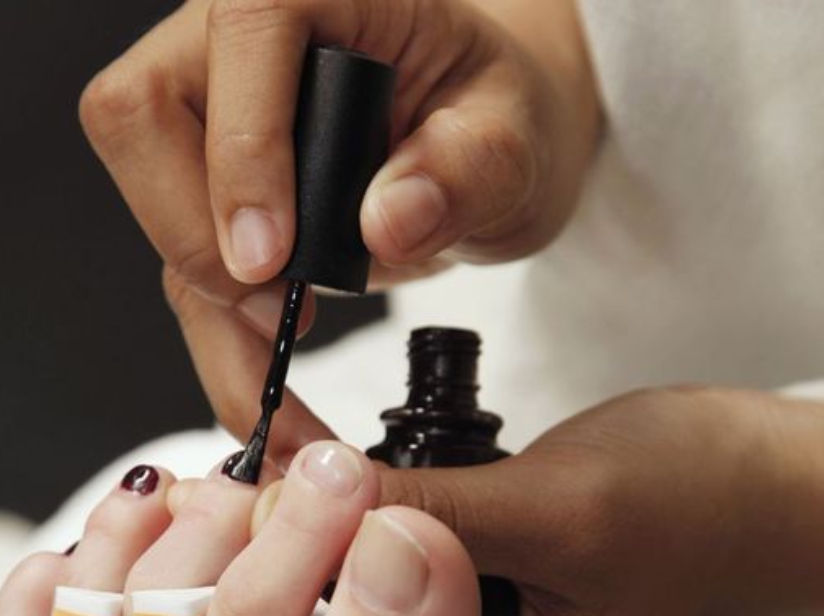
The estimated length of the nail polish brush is 6.9 cm.
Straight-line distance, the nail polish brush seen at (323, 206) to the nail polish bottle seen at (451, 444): 4.8 cm.
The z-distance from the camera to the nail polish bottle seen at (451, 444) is 32.0 cm.
